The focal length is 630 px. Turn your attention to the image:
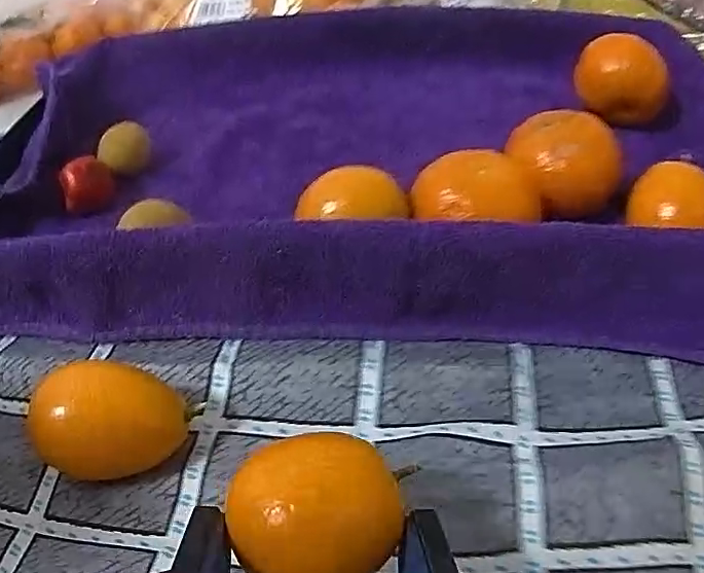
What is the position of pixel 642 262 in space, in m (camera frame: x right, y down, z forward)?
(0.079, -0.008, 0.159)

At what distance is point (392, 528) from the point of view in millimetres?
107

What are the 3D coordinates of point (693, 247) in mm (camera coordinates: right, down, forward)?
(93, -13, 155)

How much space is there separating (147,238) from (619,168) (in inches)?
6.14

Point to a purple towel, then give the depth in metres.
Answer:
[364, 283], 0.172 metres

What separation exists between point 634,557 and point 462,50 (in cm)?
26.9

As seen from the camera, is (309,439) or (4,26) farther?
(4,26)

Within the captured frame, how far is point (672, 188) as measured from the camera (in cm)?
18.1

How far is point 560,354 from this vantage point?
0.17 meters

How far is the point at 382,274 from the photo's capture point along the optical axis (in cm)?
17.0

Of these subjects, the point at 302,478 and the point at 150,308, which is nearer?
the point at 302,478

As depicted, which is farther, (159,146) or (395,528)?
(159,146)

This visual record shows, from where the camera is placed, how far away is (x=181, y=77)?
329mm

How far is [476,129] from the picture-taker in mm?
272

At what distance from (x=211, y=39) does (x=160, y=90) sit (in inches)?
1.57

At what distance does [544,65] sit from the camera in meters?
0.31

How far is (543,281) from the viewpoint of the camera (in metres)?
0.17

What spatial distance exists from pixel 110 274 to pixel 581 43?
0.26m
